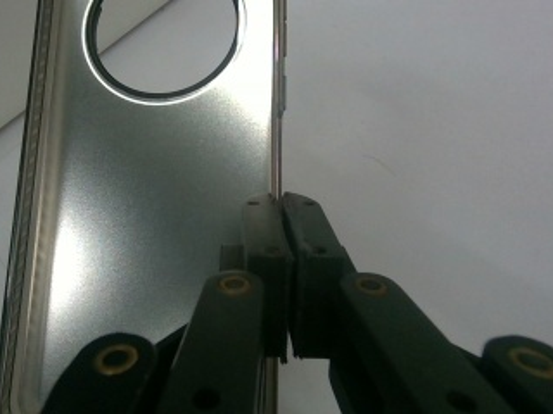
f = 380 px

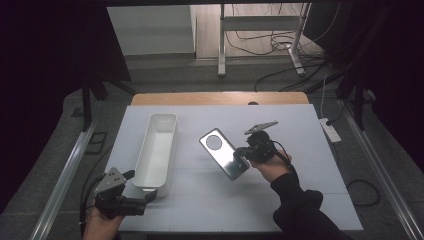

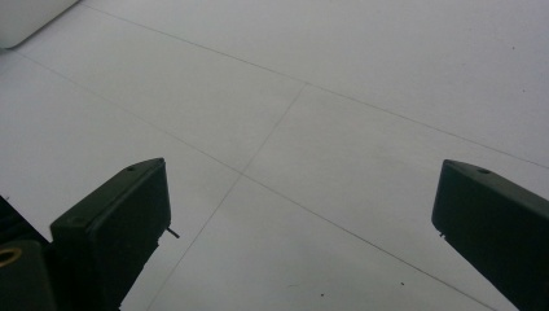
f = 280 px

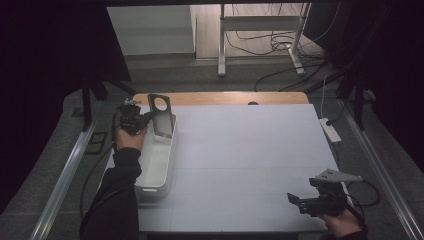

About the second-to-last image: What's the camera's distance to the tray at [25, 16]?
31.1 centimeters.
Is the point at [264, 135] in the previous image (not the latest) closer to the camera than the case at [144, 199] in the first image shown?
No.
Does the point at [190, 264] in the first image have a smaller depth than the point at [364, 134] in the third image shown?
Yes.
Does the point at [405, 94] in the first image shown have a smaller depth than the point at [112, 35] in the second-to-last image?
Yes.
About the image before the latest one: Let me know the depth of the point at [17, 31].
31.1 centimeters.
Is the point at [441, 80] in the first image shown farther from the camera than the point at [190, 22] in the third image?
No.
